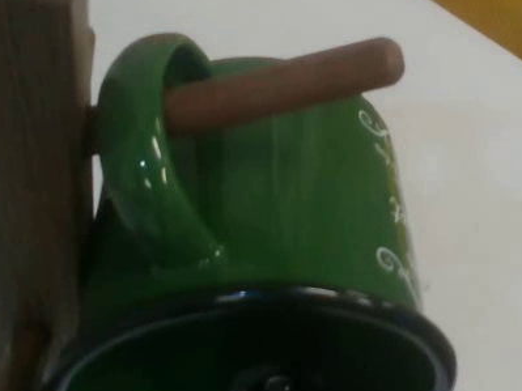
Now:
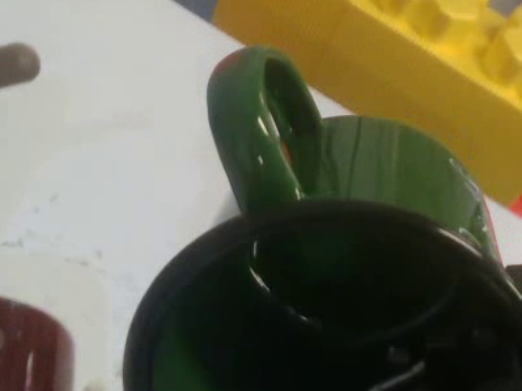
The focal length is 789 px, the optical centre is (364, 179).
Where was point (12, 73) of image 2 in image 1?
[376, 77]
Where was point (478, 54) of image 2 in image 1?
out of view
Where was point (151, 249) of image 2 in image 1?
hidden
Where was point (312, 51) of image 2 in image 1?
[521, 28]
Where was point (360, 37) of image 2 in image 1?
out of view
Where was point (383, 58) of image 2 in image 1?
out of view
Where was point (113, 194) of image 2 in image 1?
hidden
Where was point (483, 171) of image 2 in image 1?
out of view
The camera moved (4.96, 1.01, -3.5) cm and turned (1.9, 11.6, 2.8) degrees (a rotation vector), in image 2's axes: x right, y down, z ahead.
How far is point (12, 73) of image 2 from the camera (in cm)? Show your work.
Match in image 1: (376, 77)
Lens distortion: small
Corrected for the turn = (376, 77) rotated by (-1.9, -11.6, -2.8) degrees = (210, 105)
Parallax in x = 210 - 12 = 198 px
Pixels from centre = 210 - 364 = -154 px
Depth = (focal length * move right - pixels from centre * move ahead) / parallax = (789 * 4.96 - (-154) * (-3.5)) / 198 = (3913.44 - 539) / 198 = 3374.44 / 198 = 17.0 cm
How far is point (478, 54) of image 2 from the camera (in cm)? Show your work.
Match in image 1: out of view, so can't triangulate
Depth ≈ 94.5 cm
